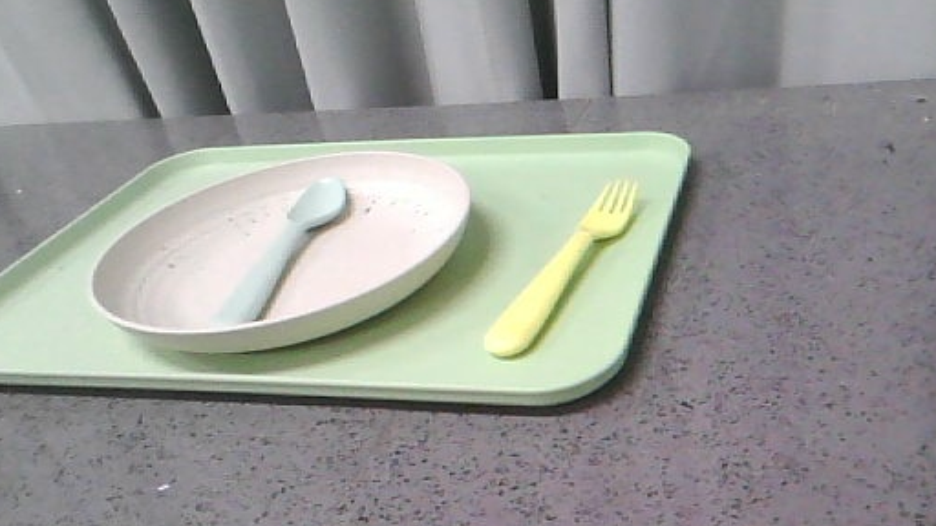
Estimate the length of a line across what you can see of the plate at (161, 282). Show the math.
Physical span ≈ 18.8 cm
Opposite edges: (96, 305), (469, 205)
Apparent span = sqrt((469 - 96)^2 + (305 - 205)^2) = 386 px
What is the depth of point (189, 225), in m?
0.525
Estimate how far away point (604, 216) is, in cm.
48.7
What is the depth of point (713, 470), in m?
0.326
